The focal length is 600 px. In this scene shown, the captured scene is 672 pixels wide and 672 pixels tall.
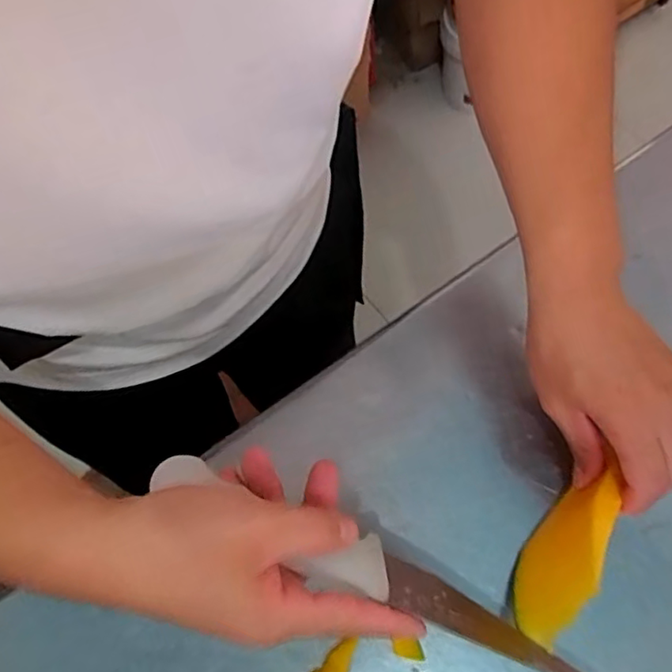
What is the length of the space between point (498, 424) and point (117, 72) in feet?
0.940

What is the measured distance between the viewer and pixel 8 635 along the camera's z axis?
0.359 metres

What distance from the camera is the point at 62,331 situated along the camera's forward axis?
1.098 ft

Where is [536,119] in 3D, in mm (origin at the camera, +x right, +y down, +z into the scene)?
(100, -105, 303)

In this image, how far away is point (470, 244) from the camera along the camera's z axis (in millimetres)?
1445

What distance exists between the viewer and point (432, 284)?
56.62 inches

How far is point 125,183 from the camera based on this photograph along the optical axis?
0.265 metres

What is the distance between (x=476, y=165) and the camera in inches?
58.67

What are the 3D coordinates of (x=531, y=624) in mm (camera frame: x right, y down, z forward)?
(102, 150, 292)

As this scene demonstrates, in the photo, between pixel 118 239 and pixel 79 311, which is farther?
pixel 79 311

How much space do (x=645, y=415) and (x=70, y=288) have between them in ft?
0.945

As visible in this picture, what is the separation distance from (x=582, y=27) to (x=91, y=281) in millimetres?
266

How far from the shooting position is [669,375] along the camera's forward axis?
0.991 feet

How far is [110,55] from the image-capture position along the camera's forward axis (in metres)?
0.227

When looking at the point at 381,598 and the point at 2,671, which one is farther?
the point at 2,671

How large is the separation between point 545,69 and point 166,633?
0.364 m

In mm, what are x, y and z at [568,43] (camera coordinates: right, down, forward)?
(112, -138, 297)

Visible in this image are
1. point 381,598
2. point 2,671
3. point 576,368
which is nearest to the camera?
point 381,598

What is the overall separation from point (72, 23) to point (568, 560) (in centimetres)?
30.8

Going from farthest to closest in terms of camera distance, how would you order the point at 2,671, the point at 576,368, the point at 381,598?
the point at 2,671 > the point at 576,368 > the point at 381,598

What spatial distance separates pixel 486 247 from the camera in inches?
56.47

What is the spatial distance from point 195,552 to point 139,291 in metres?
0.154

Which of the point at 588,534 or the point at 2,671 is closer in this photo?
the point at 588,534
